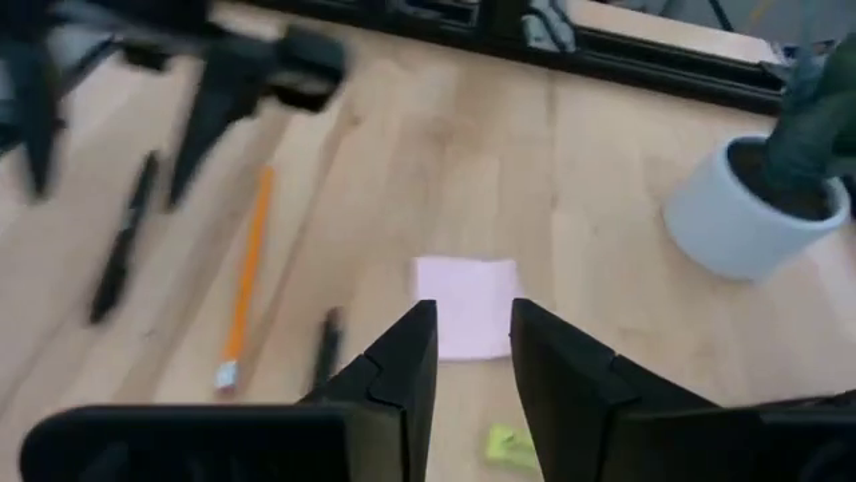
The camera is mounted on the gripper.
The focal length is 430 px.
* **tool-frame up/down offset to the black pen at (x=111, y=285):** Down by 6.2 cm
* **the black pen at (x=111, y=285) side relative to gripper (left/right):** Left
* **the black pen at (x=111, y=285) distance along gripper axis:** 14.3 cm
